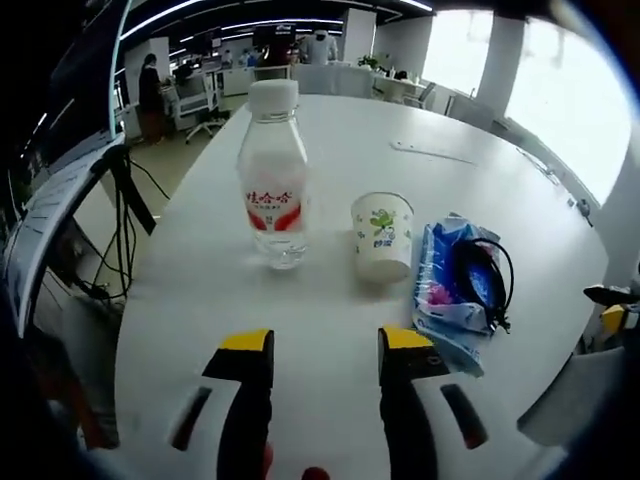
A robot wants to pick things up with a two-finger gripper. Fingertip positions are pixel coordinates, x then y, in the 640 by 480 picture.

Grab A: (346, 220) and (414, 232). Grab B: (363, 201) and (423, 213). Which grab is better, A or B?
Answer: A

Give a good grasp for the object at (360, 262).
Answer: [[342, 234], [417, 244]]

